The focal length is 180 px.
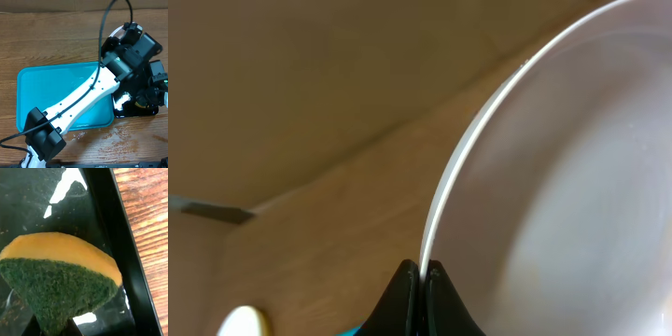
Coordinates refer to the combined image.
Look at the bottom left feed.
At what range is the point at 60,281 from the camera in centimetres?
7.6

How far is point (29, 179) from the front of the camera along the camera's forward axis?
0.125 m

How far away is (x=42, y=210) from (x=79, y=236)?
0.116ft

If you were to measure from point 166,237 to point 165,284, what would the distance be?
0.039 meters

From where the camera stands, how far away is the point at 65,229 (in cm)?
13.5

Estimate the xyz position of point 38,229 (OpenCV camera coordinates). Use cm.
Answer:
(-3.6, -1.8, 13.4)

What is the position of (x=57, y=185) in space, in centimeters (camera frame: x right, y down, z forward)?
(-1.9, -5.0, 12.8)

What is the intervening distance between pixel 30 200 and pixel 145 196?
8.4 cm

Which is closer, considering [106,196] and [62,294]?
[62,294]

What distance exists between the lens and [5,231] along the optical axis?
13.1cm

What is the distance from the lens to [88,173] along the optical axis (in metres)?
0.127

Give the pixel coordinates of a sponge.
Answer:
[58,269]

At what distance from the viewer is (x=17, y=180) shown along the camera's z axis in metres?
0.124

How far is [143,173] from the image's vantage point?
13.5 cm

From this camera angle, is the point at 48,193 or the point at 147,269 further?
the point at 147,269

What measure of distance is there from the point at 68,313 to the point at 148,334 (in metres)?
0.093

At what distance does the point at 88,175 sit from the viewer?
5.04 inches

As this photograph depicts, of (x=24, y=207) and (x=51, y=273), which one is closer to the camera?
(x=51, y=273)
